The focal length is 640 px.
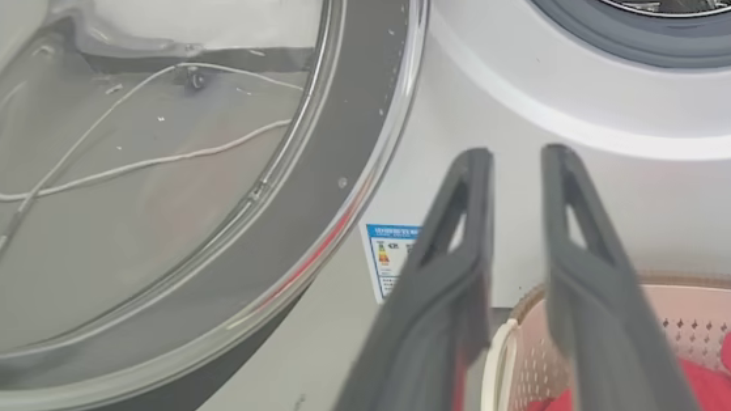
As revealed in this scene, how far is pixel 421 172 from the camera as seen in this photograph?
59.2cm

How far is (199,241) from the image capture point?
0.359 metres

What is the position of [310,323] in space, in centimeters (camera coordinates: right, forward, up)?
(-5.6, 77.3, -12.9)

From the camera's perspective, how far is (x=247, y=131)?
0.363 metres

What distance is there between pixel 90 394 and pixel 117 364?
0.70 inches

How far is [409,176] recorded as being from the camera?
59.7 cm

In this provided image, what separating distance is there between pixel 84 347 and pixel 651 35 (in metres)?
0.416

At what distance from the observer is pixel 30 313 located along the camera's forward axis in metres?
0.292

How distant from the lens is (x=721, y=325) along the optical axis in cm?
51.9

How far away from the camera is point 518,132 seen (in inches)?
21.03

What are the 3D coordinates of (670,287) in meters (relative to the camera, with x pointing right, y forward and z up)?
(0.257, 0.520, -0.075)

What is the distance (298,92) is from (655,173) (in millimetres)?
321

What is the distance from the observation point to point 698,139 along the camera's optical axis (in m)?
0.502

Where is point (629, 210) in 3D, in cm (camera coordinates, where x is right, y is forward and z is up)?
(23.4, 55.2, -0.8)

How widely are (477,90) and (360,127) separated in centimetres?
18.1

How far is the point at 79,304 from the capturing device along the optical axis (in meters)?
0.312

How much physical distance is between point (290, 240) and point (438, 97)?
8.88 inches
